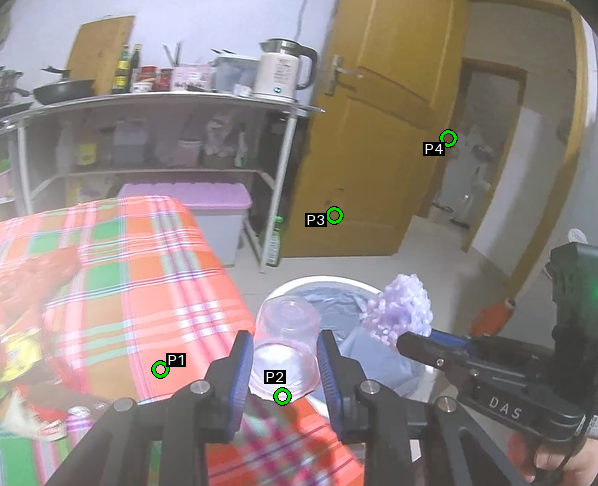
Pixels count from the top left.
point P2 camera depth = 0.4 feet
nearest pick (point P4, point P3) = point P3
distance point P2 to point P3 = 3.9 feet
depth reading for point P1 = 0.5 feet
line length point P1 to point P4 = 9.9 feet
